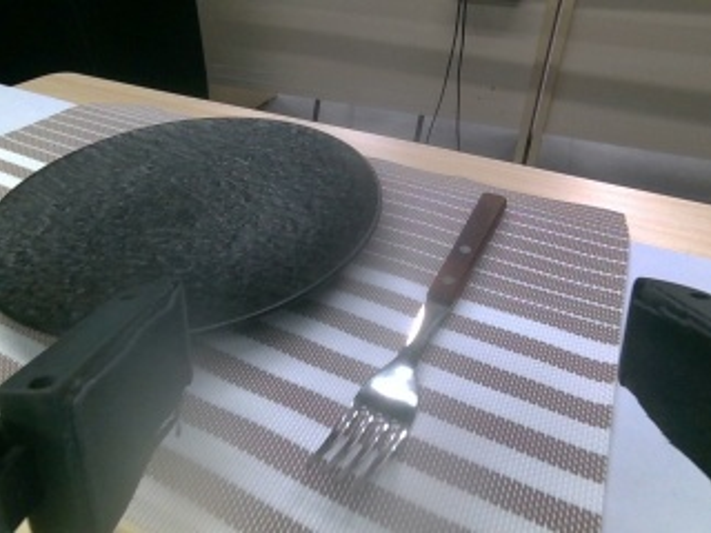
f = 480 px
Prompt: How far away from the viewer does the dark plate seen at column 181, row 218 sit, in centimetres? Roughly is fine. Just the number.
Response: 27

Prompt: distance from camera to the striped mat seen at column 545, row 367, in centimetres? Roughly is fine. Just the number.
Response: 20

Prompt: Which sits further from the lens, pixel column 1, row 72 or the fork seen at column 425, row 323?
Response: pixel column 1, row 72

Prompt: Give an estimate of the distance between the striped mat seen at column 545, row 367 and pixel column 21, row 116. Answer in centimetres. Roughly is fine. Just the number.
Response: 44

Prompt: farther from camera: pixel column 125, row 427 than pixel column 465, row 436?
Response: No.

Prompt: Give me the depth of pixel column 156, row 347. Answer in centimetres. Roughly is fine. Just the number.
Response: 8

